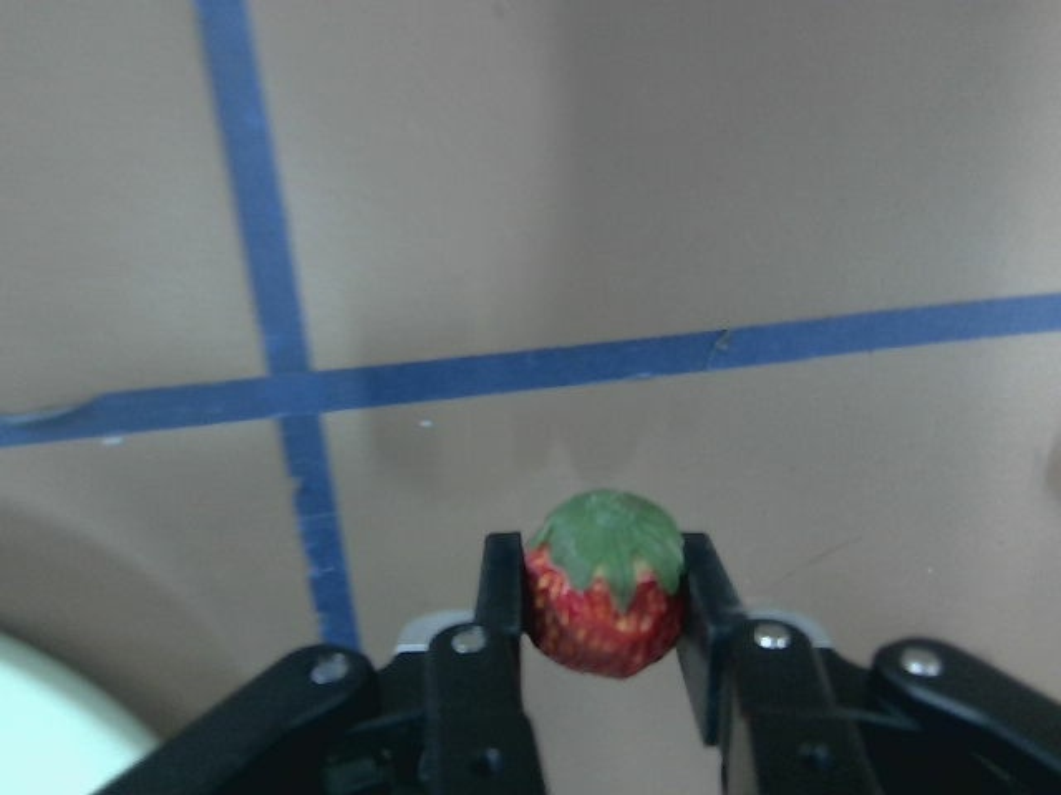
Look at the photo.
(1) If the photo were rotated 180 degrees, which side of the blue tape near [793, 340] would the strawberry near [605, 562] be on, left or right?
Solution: right
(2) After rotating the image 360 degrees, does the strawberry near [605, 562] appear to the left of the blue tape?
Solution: yes
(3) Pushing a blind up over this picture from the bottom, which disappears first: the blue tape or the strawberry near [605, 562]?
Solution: the strawberry
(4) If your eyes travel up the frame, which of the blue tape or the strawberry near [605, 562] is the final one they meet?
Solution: the blue tape
